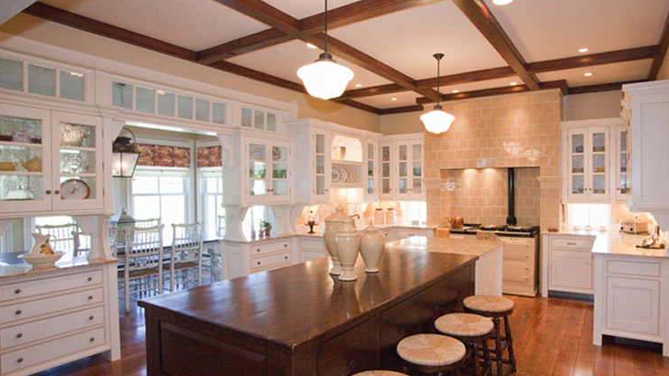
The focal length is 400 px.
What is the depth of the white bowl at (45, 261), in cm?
310.0
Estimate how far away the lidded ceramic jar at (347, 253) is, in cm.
245.9
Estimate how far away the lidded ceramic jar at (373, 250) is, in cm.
265.4
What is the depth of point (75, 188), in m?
3.246
